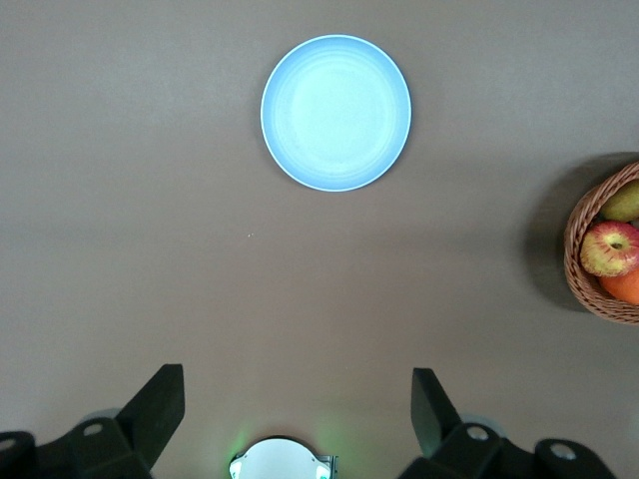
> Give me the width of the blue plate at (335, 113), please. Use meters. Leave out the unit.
0.202
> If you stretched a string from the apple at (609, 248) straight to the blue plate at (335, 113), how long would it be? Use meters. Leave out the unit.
0.397
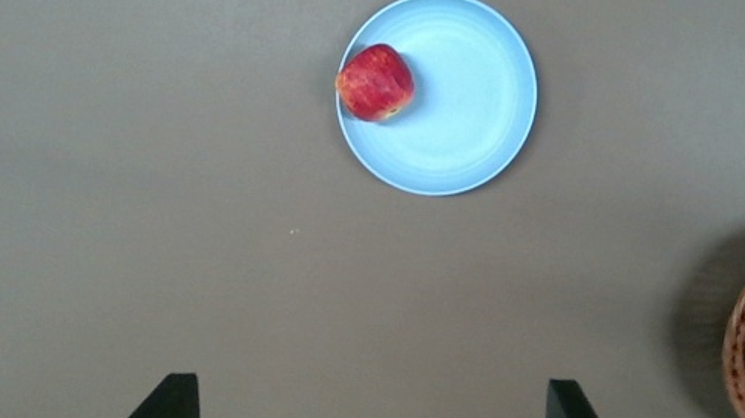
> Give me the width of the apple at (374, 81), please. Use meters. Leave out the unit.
0.070
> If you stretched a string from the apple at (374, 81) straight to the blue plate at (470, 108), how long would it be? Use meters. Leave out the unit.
0.112
